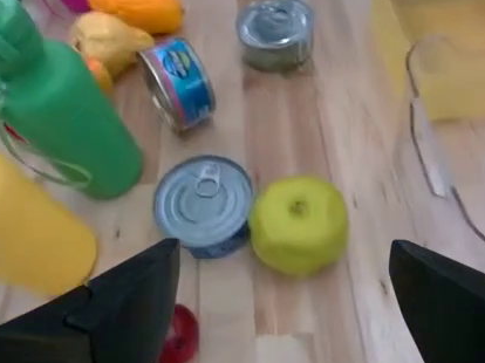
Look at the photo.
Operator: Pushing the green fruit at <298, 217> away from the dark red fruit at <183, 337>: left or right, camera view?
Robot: right
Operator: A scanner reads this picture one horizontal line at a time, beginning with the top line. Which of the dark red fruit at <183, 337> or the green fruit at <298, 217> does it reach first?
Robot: the green fruit
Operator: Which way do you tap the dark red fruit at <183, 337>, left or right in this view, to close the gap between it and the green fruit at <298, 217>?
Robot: right
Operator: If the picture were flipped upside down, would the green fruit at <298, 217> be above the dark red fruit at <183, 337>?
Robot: no
